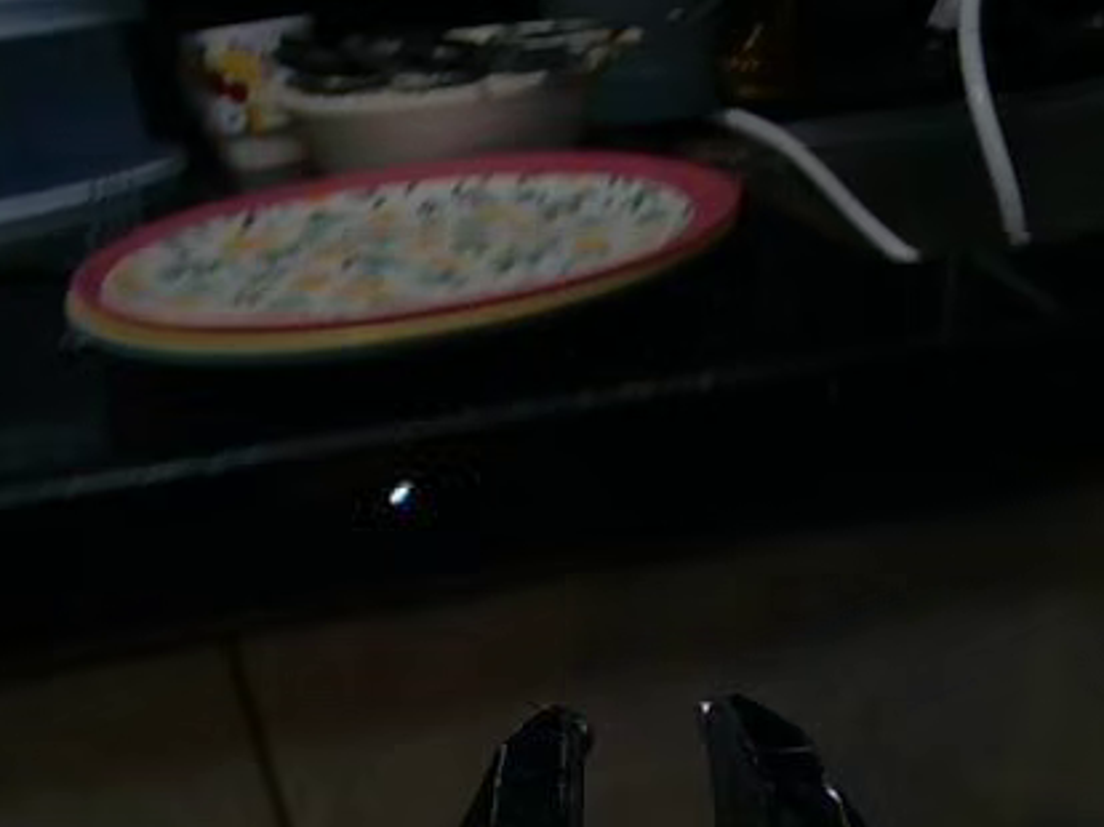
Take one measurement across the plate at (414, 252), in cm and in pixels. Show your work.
Physical size ≈ 19.8 cm
Edge pixels: (68, 302), (738, 207)
Size in the image = √((738 - 68)² + (302 - 207)²) = 677 px
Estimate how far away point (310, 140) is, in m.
0.471
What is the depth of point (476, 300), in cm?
26.0
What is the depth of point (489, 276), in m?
0.316
